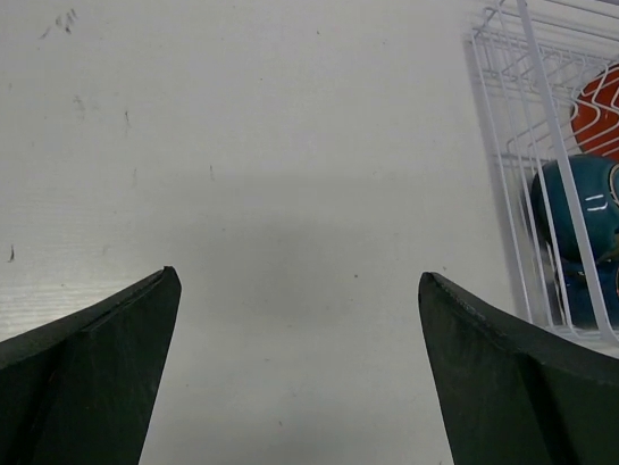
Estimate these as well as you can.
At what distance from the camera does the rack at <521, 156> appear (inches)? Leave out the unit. 20.8
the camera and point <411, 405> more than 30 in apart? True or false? False.
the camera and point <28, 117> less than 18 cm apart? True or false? False.
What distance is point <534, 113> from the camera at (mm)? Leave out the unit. 558
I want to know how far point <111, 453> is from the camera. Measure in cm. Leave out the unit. 10.3
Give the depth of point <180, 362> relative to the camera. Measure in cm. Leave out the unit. 34.7
